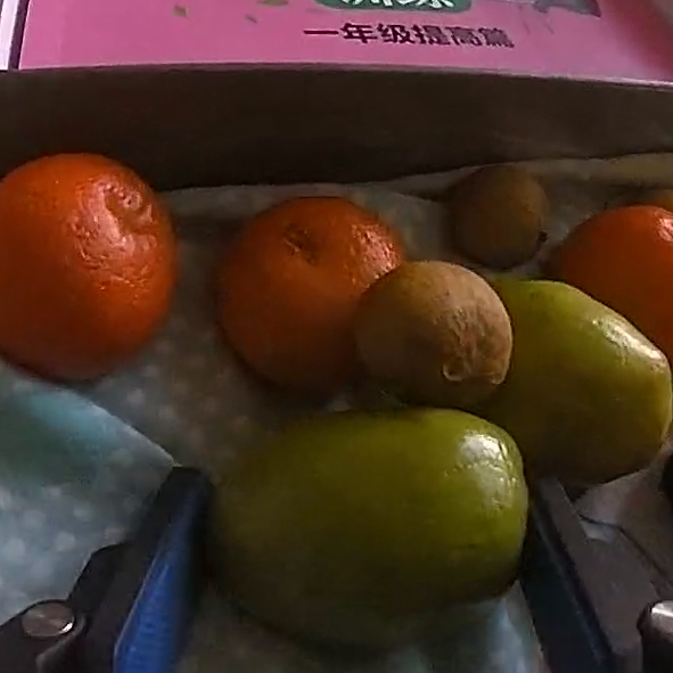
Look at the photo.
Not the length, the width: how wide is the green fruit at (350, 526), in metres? 0.048
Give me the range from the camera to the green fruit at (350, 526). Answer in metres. 0.094
